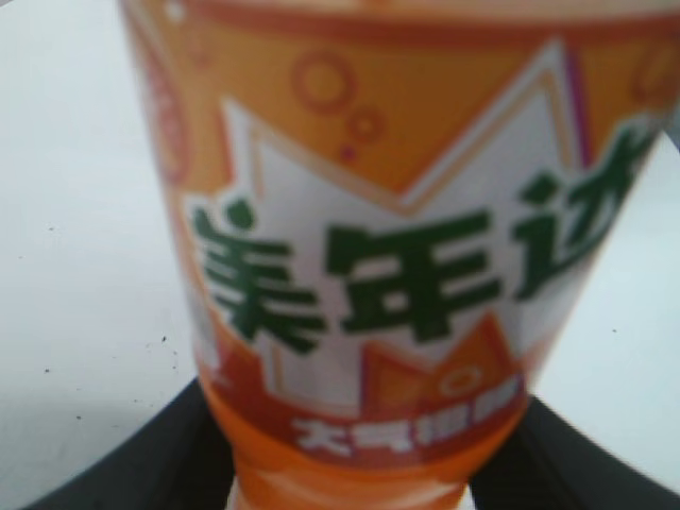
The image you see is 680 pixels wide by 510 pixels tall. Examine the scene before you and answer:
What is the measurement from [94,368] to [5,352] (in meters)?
0.035

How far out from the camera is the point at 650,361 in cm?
20.9

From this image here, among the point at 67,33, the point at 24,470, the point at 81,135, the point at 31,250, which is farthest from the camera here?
the point at 67,33

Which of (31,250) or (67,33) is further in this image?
(67,33)

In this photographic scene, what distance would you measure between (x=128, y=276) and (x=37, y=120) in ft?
0.516

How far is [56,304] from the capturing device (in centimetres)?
21.9

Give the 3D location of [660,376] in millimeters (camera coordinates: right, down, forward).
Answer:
(124, 54, 204)

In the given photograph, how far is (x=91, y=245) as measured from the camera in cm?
24.7

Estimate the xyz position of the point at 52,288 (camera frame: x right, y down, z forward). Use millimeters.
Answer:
(-123, 22, 226)

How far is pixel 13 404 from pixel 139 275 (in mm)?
70

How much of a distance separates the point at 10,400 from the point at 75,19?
0.366m

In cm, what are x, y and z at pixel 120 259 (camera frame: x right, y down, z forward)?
(-10.1, 1.0, 24.1)

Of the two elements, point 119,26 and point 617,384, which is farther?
point 119,26

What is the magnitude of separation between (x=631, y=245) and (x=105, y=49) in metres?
0.384

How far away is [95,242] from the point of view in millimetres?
249

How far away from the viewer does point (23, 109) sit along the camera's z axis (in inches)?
13.11

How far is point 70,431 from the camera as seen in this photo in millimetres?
178

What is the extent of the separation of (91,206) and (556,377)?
0.755 ft

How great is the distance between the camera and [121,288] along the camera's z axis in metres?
0.228

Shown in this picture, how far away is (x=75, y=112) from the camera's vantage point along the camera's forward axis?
0.335 m

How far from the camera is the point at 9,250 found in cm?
24.1

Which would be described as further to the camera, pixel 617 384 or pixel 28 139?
pixel 28 139

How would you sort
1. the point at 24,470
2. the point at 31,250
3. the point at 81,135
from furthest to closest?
the point at 81,135 → the point at 31,250 → the point at 24,470
